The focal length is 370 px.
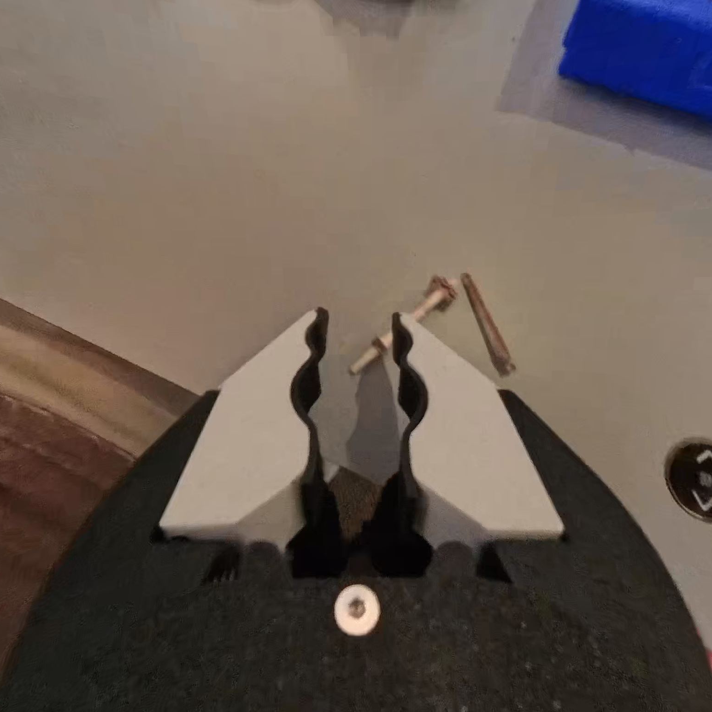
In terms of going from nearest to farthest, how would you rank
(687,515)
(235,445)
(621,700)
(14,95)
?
(621,700)
(235,445)
(687,515)
(14,95)

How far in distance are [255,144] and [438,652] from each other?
0.758 ft

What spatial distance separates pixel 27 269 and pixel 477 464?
0.229m

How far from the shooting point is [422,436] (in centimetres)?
8.1

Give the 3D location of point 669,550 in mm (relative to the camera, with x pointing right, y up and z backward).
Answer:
(132, -82, -153)

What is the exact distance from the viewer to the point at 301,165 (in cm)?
20.2

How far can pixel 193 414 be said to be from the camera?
8.8 centimetres

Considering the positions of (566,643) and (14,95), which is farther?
(14,95)

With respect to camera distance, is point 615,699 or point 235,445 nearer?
point 615,699

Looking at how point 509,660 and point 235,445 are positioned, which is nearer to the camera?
point 509,660

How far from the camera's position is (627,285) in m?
0.183

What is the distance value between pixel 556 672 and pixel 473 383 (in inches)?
2.38

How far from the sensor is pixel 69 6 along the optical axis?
0.229 meters

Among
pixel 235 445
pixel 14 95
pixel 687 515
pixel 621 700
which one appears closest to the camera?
pixel 621 700

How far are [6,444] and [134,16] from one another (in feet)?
0.841

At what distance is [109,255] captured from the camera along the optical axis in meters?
0.190

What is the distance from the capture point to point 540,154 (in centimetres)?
20.3

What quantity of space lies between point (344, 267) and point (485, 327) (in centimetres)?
7.6

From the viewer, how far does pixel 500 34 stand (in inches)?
8.76

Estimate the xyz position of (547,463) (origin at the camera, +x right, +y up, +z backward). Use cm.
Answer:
(3.9, -2.2, -7.4)

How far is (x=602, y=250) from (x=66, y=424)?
0.291m

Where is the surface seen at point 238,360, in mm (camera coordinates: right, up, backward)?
(-55, -2, -177)

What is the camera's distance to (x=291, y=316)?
18.2 centimetres
